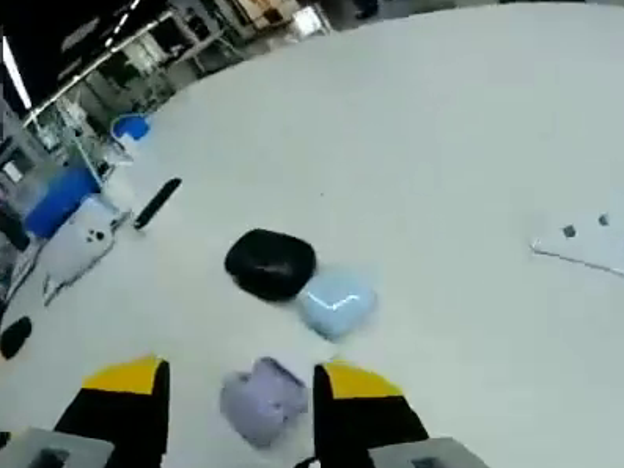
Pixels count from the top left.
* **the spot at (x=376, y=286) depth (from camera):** 24.0 centimetres
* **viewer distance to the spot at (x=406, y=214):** 27.4 centimetres
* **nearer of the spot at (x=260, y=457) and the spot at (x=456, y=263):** The spot at (x=260, y=457)
